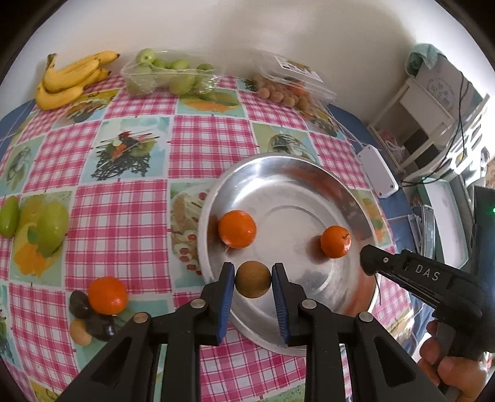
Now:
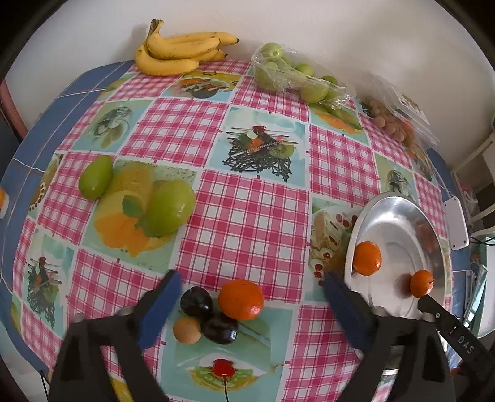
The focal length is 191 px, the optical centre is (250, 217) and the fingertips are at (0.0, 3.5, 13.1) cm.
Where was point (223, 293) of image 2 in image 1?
[92, 292]
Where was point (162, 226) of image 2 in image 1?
[47, 245]
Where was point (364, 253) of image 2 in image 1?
[230, 224]
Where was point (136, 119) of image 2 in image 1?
[34, 157]
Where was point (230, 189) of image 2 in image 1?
[96, 198]
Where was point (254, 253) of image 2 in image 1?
[118, 250]
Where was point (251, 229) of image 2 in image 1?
[114, 229]
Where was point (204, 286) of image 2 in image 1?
[86, 290]
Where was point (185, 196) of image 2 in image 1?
[56, 213]
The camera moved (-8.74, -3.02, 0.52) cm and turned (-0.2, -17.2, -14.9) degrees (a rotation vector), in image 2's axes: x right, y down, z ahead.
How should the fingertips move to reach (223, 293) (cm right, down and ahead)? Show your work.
In image 1: (92, 292)
Lens distortion: too large to triangulate
Depth: about 13.8 cm
Right of the camera: about -2.1 cm
Down from the camera: about 5.8 cm
Offset = (right, down, depth) - fingertips = (-2.1, 5.8, 13.8) - (0.0, 3.5, 13.1) = (-2.1, 2.3, 0.7) cm
Between the fingers? no
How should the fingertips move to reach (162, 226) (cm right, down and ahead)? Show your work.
In image 1: (47, 245)
Lens distortion: too large to triangulate
Depth: about 15.6 cm
Right of the camera: about -7.8 cm
Down from the camera: about 0.8 cm
Offset = (right, down, depth) - fingertips = (-7.8, 0.8, 15.6) - (0.0, 3.5, 13.1) = (-7.8, -2.7, 2.5) cm
Between the fingers? no
